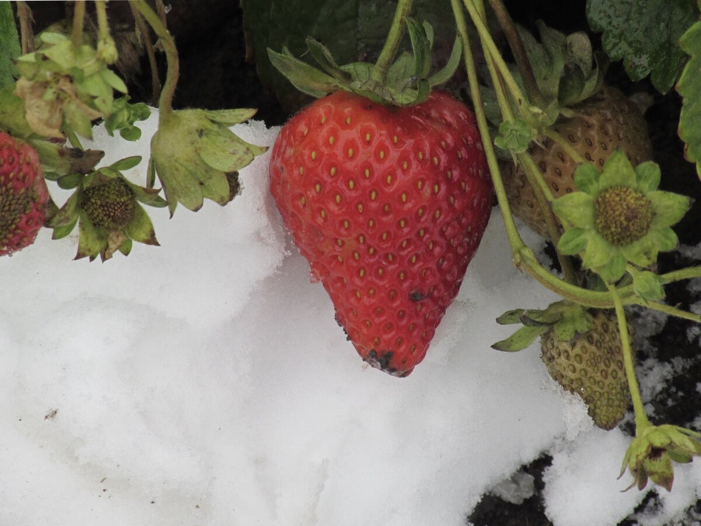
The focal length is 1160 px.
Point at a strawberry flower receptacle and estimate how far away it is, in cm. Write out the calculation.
Position in the image: (619, 217)
Edge pixels: (557, 243), (684, 196)
Size in pixels = sqrt((684 - 557)**2 + (243 - 196)**2) = 135 px
Physical size ~ 2.0 cm
Depth = focal length * physical size / size in pixels = 1160 * 2.0 / 135 = 17.2 cm
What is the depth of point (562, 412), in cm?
22.9
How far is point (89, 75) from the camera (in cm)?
16.3
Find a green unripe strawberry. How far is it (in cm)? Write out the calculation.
Position in the image: (589, 141)
Edge pixels: (510, 204), (637, 106)
Size in pixels = sqrt((637 - 510)**2 + (204 - 106)**2) = 160 px
Physical size ~ 2.8 cm
Depth = focal length * physical size / size in pixels = 1160 * 2.8 / 160 = 20.3 cm
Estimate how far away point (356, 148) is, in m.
0.192
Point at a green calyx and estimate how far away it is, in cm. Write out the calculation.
Position in the image: (365, 75)
Edge pixels: (274, 66), (457, 66)
Size in pixels = 457 - 274 = 183 px
Physical size ~ 3.1 cm
Depth = focal length * physical size / size in pixels = 1160 * 3.1 / 183 = 19.7 cm
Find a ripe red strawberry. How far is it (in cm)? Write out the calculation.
Position in the image: (385, 213)
Edge pixels: (367, 99), (409, 373)
Size in pixels = sqrt((409 - 367)**2 + (373 - 99)**2) = 277 px
Physical size ~ 4.7 cm
Depth = focal length * physical size / size in pixels = 1160 * 4.7 / 277 = 19.7 cm
